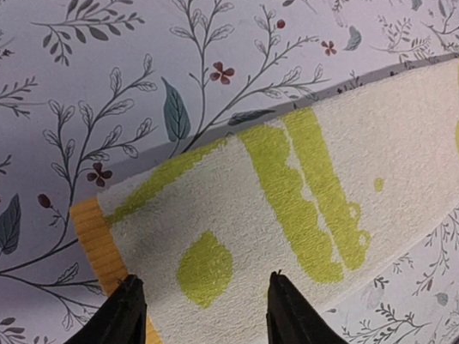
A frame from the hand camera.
end effector to the orange ribbed hem axial: 36 millimeters.
lateral gap to the orange ribbed hem: Left 55 millimeters.
